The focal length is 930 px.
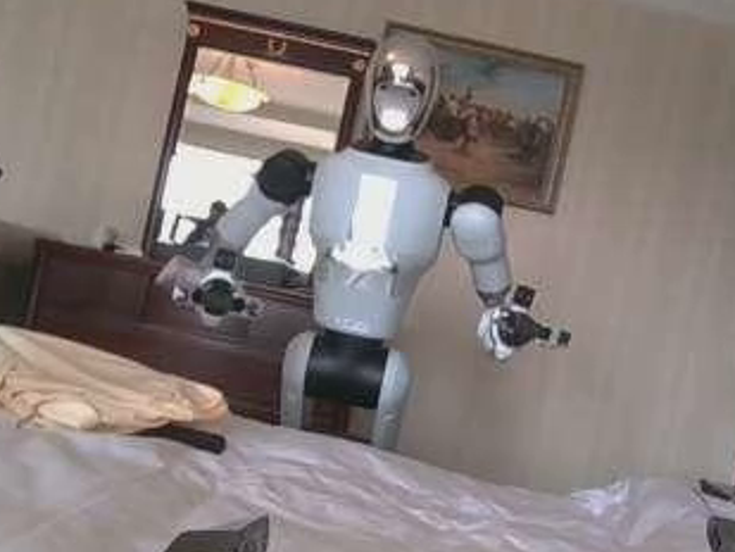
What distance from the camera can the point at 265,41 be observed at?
3.723m

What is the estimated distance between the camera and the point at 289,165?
2.011 metres

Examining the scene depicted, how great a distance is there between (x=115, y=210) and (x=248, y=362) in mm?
960

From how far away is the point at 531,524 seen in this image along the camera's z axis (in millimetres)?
1355

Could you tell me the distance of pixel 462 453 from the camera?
3691 millimetres

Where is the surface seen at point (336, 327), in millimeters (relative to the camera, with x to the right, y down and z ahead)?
(-62, 109, 1974)

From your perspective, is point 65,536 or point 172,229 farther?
point 172,229

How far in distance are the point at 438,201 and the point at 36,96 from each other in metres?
2.435

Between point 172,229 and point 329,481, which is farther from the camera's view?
point 172,229

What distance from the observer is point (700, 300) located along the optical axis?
3.673 metres

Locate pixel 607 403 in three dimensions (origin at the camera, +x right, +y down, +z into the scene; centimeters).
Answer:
(96.9, 51.4, 367.1)

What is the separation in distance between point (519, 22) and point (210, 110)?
1275 millimetres

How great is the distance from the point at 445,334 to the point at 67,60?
1.845m

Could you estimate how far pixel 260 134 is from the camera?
3.712 metres

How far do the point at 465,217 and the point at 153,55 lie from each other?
2.267m

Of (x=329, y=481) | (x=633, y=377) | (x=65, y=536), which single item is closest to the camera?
(x=65, y=536)

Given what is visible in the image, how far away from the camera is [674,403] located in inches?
143.92

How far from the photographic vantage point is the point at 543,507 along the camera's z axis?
157.7 centimetres

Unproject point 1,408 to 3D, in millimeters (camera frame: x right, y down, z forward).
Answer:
(-527, 193, 1384)

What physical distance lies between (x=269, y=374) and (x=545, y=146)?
1.433 meters

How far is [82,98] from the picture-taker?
3809 mm

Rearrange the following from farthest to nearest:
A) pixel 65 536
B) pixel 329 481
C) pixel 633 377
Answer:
pixel 633 377, pixel 329 481, pixel 65 536

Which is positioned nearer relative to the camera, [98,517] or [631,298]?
[98,517]
